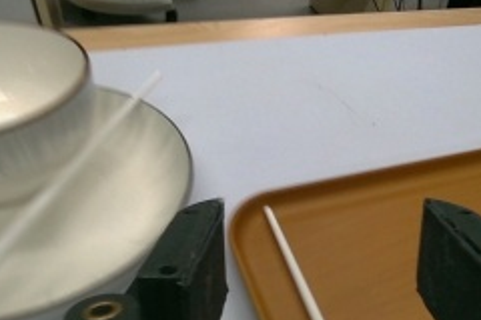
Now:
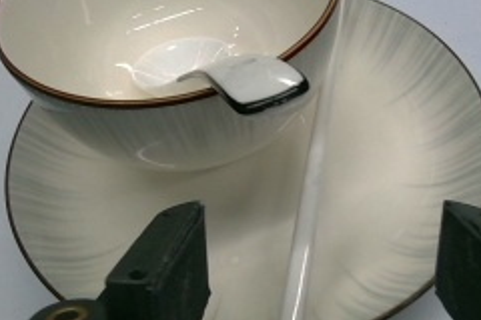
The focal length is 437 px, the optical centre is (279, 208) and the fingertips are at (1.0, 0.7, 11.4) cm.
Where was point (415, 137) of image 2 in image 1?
[146, 207]
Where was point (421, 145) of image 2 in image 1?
[149, 214]
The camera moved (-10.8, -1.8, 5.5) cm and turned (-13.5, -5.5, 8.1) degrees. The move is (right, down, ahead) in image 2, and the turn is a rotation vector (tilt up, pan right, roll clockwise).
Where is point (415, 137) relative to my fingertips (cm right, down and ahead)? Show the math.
Match in image 1: (146, 207)
Lens distortion: small
Corrected for the turn = (146, 207) rotated by (13.5, 5.5, -8.1) degrees = (182, 120)
Shift in x = 182 − 415 = -233 px
Pixels from centre = 182 − 279 = -97 px
Depth = (focal length × move right − pixels from centre × move ahead) / shift = (437 × (-10.8) − (-97) × 5.5) / (-233) = (-4719.6 − (-533.5)) / (-233) = -4186.1 / (-233) = 18.0 cm
Right of the camera = (x − centre x) × depth / focal length = (415 − 279) × 18.0 / 437 = 5.6 cm
Down from the camera = (y − centre y) × depth / focal length = (137 − 208) × 18.0 / 437 = -2.9 cm
Offset = (right, down, depth) − fingertips = (5.6, -2.9, 18.0) − (1.0, 0.7, 11.4) = (4.6, -3.6, 6.6) cm
Between the fingers? no
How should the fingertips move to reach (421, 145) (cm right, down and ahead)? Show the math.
Match in image 1: (149, 214)
Lens distortion: small
Corrected for the turn = (149, 214) rotated by (13.5, 5.5, -8.1) degrees = (186, 126)
Shift in x = 186 − 421 = -235 px
Pixels from centre = 186 − 279 = -93 px
Depth = (focal length × move right − pixels from centre × move ahead) / shift = (437 × (-10.8) − (-93) × 5.5) / (-235) = (-4719.6 − (-511.5)) / (-235) = -4208.1 / (-235) = 17.9 cm
Right of the camera = (x − centre x) × depth / focal length = (421 − 279) × 17.9 / 437 = 5.8 cm
Down from the camera = (y − centre y) × depth / focal length = (145 − 208) × 17.9 / 437 = -2.6 cm
Offset = (right, down, depth) − fingertips = (5.8, -2.6, 17.9) − (1.0, 0.7, 11.4) = (4.8, -3.3, 6.5) cm
Between the fingers? no
